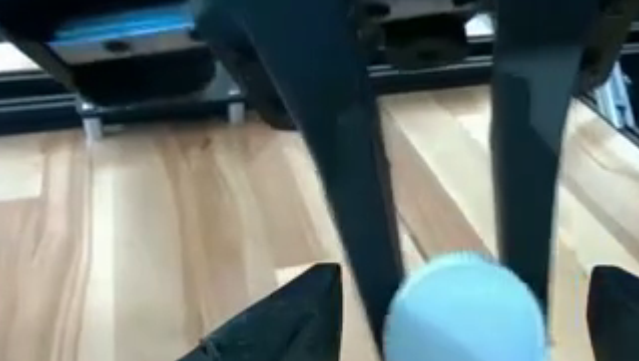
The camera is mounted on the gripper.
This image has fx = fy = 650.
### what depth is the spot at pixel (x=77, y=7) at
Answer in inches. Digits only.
6.1

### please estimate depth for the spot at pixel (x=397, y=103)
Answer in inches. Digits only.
22.5

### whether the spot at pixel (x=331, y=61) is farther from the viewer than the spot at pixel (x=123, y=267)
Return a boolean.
False

